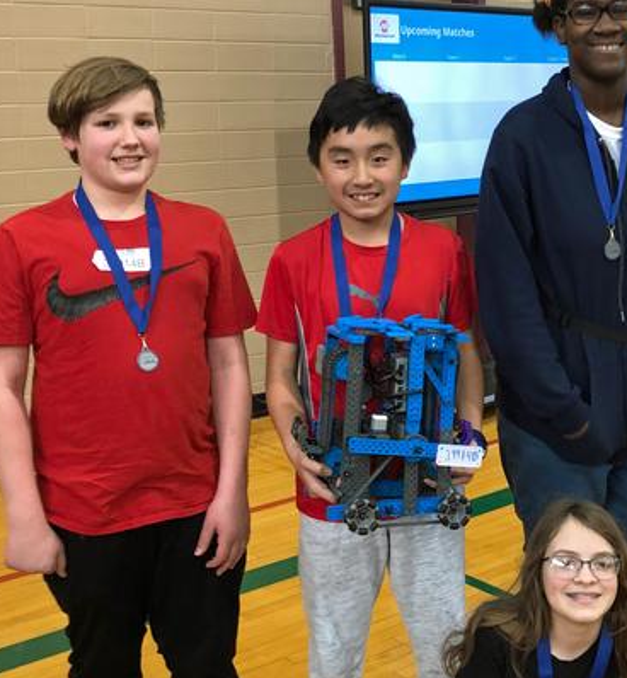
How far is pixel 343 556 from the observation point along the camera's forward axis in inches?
73.5

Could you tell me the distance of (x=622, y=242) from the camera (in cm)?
177

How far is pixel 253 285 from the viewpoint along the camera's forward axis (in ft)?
17.4

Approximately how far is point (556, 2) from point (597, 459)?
2.50ft

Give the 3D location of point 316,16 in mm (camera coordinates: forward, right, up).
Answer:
(5235, 13, 1532)

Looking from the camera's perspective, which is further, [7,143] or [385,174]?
[7,143]

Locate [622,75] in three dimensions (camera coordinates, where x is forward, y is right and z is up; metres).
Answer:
(1.78, 0.51, 0.43)

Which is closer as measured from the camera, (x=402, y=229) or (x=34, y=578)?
(x=402, y=229)

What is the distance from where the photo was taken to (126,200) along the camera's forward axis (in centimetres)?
182

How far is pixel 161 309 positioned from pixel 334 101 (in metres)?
0.45

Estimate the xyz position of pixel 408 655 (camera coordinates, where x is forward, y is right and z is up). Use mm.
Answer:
(2827, 242, -806)

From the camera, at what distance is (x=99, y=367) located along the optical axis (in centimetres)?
178

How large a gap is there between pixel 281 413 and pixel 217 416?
11 centimetres

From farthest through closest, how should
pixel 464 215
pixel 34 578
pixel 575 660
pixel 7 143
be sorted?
pixel 464 215 → pixel 7 143 → pixel 34 578 → pixel 575 660

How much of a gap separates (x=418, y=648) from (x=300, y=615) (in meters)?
1.20

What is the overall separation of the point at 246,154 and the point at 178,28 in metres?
0.64

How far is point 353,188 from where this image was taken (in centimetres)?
185

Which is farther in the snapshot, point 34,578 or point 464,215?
point 464,215

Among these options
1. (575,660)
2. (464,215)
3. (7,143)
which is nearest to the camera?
(575,660)

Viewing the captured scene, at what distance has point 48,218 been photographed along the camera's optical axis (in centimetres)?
178

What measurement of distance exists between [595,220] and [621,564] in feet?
1.78

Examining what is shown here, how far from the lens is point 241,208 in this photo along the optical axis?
16.9 ft

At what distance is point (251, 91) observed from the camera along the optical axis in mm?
5114
